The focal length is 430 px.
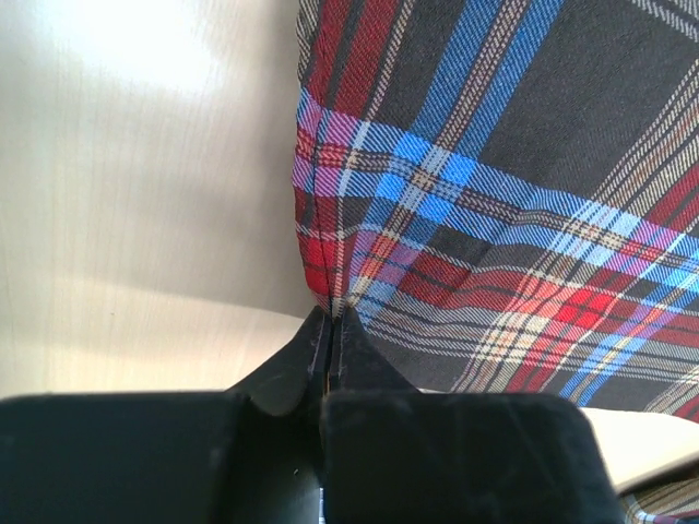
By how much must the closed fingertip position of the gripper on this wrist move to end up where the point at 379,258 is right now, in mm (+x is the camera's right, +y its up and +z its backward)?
(14, 19, 16)

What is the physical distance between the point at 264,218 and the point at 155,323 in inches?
2.34

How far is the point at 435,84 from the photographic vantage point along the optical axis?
0.100m

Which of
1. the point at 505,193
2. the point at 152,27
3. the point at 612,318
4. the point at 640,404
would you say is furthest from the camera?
the point at 640,404

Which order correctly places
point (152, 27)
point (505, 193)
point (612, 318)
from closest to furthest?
point (152, 27) → point (505, 193) → point (612, 318)

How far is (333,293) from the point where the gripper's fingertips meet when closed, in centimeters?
1.9

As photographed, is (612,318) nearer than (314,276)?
No

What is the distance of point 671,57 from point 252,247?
11.9cm

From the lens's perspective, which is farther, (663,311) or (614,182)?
(663,311)

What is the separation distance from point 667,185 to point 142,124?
0.480 ft

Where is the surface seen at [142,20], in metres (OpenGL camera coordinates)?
(-0.043, 0.051, -0.087)

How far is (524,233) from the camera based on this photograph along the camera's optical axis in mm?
131

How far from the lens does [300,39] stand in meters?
0.092

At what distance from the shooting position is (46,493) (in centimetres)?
2.9

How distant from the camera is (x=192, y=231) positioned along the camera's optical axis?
123 mm

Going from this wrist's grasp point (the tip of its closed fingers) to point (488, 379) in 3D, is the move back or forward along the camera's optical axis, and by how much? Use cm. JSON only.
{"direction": "forward", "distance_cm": 3.0}

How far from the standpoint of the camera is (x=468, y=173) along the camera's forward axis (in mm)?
116

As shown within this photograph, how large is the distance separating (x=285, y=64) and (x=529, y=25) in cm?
5.5

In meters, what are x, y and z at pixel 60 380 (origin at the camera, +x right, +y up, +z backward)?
(-0.112, -0.043, -0.162)

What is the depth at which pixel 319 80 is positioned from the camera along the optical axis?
9.6 centimetres

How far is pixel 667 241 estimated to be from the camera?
140 millimetres

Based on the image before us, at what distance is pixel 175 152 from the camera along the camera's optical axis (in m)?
0.107

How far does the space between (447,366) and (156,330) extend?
110mm

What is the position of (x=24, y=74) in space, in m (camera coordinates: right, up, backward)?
(-0.071, 0.042, -0.092)

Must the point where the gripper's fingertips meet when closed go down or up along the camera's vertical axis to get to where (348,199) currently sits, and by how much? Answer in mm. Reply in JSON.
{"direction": "up", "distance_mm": 35}

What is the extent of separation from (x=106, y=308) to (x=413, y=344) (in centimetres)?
10.7
